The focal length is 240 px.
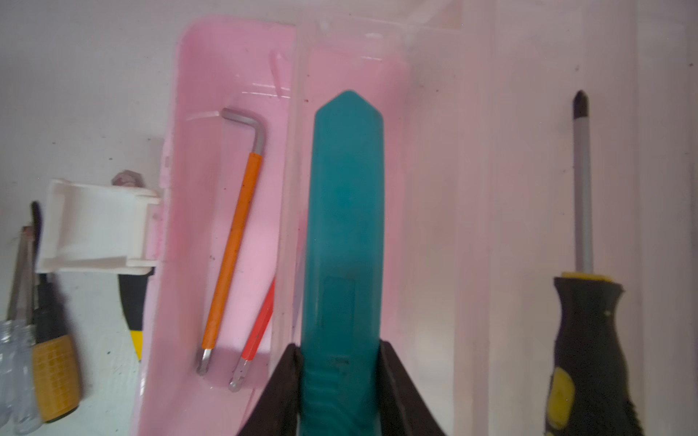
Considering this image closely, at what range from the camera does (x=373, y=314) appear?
0.08 metres

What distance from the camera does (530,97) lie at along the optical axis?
25.5 centimetres

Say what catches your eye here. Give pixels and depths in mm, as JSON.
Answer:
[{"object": "orange bent key", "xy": [234, 256], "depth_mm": 212}, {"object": "red bent key", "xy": [261, 324], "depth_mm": 207}, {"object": "big screwdriver", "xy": [583, 340], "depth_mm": 106}, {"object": "teal knife", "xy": [345, 211], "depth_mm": 84}]

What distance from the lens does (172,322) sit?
16.2 cm

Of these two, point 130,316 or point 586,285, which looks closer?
point 586,285

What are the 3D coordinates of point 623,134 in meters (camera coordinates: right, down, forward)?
(0.309, -0.083, 0.261)

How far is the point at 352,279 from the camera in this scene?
3.26 inches

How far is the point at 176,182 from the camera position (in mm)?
154

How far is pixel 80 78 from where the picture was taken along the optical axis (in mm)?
218

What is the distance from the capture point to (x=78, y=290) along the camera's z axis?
20.6cm

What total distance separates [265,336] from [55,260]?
14.4 centimetres

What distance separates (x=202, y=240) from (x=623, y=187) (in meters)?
0.42

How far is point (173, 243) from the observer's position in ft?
0.51

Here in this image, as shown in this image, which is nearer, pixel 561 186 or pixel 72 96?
pixel 72 96

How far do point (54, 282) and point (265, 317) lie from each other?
0.588 ft

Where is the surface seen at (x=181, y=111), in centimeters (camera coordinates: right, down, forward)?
(-9.9, -6.4, 15.7)

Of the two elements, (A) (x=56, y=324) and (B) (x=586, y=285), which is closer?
(B) (x=586, y=285)

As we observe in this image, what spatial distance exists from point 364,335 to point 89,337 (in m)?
0.26
